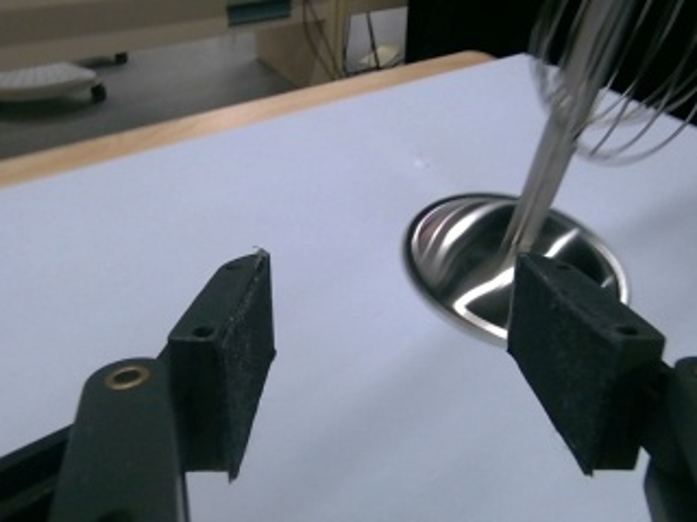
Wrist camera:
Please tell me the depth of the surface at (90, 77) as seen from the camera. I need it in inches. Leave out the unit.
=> 65.5
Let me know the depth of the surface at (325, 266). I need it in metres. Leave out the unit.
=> 0.301
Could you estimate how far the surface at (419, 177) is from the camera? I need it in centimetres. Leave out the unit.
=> 38.1
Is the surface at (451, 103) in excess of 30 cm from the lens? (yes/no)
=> Yes.
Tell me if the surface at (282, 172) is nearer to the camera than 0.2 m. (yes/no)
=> No.
